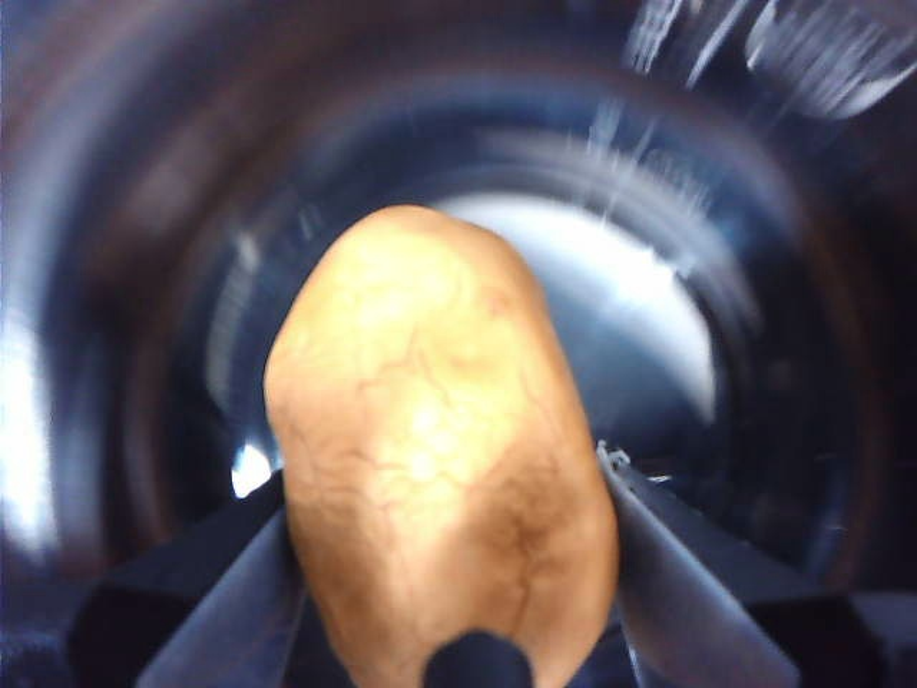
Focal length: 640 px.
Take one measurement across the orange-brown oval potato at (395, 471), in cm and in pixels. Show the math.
Actual span ≈ 4.8 cm
Edges: (286, 505), (584, 415)
Span in the image = √((584 - 286)² + (505 - 415)²) = 311 px
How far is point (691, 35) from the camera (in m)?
0.196
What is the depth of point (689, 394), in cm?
21.5
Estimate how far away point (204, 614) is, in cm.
8.3
